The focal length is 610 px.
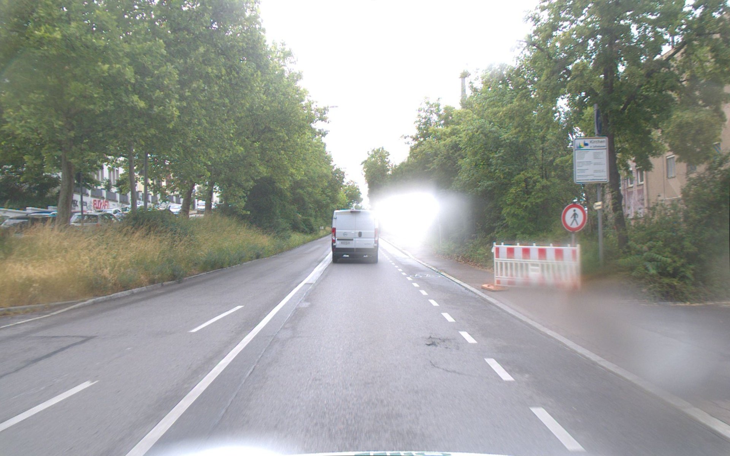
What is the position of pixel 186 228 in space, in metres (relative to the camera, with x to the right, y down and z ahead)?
(-7.29, 0.14, 24.25)

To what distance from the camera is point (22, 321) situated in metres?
10.7

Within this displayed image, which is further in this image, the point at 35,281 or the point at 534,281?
the point at 534,281

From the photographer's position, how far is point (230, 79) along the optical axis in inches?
882

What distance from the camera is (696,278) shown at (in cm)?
1365

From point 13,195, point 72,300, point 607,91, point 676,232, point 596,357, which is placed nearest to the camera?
point 596,357

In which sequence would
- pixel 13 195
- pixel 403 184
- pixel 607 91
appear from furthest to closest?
pixel 403 184, pixel 13 195, pixel 607 91

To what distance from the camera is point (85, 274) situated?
44.2 feet

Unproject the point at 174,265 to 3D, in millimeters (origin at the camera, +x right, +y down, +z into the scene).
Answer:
(-5888, 1168, 18378)

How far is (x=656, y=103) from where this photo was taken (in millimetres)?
13865

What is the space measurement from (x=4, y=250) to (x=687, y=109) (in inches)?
588

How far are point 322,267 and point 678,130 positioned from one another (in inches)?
517

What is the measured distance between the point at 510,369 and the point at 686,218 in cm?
877

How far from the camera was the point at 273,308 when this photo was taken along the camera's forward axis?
37.5 feet

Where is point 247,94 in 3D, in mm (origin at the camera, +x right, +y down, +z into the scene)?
(-4594, -4622, 22833)

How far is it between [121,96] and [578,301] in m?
11.9

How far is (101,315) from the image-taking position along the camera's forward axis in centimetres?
1115

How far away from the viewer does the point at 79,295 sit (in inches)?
515

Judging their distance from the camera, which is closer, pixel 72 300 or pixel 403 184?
pixel 72 300

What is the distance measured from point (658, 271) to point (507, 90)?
13.4 m

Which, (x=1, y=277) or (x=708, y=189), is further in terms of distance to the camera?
(x=708, y=189)

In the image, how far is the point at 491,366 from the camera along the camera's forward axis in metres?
6.82

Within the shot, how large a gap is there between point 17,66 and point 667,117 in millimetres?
14686
